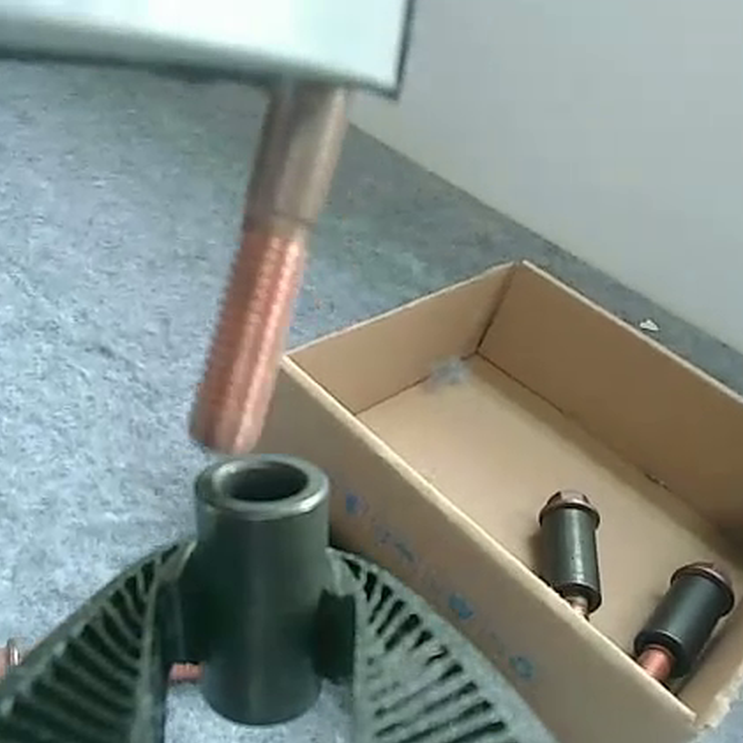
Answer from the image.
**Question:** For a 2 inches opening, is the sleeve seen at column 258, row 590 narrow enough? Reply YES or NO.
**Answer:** YES.

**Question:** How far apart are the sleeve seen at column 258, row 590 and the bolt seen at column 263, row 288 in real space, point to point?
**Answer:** 1.5 inches.

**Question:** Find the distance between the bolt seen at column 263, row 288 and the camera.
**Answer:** 3.6 inches.

